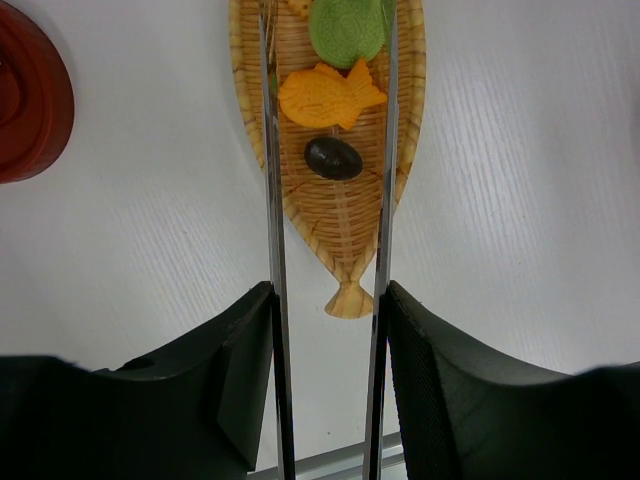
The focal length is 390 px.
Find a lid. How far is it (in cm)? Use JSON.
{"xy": [25, 95], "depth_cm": 23.5}
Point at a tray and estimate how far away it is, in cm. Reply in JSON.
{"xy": [345, 235], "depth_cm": 24.3}
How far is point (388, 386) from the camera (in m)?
0.31
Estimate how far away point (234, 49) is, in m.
0.21
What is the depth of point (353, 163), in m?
0.24
